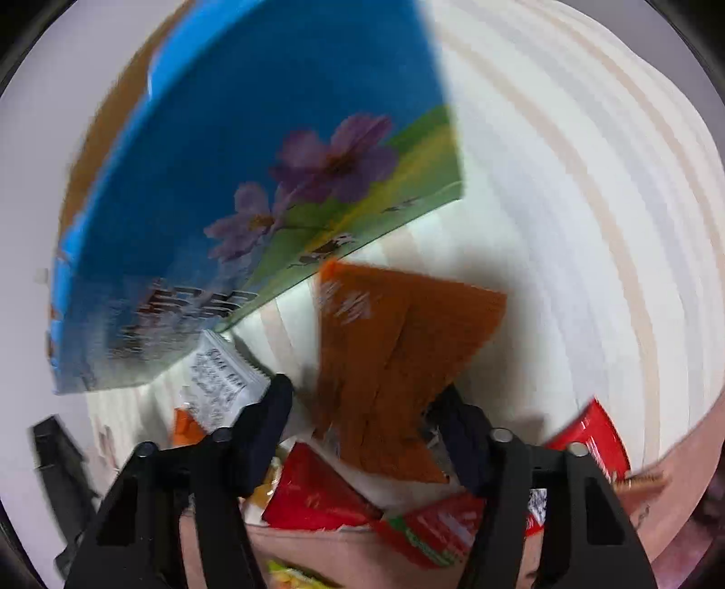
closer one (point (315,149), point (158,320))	Point (315,149)
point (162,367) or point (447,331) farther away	Point (162,367)
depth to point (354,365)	4 inches
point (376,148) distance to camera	3 inches
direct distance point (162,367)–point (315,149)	7 inches
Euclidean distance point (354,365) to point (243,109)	4 inches
